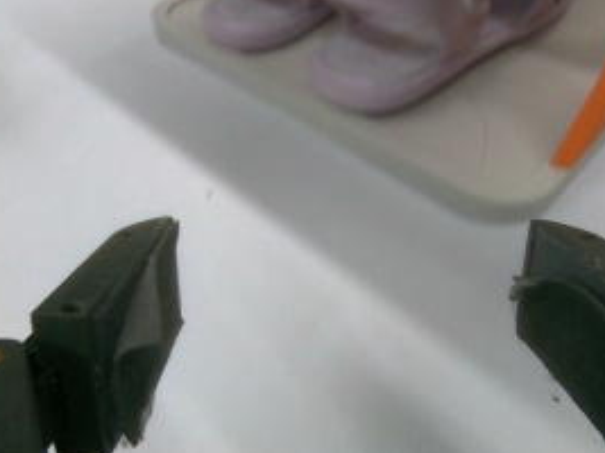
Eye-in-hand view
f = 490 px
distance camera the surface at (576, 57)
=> 22.6 cm
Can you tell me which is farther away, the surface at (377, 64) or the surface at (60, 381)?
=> the surface at (377, 64)
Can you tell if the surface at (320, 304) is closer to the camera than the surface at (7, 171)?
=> yes
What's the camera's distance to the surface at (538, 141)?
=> 19.3 cm
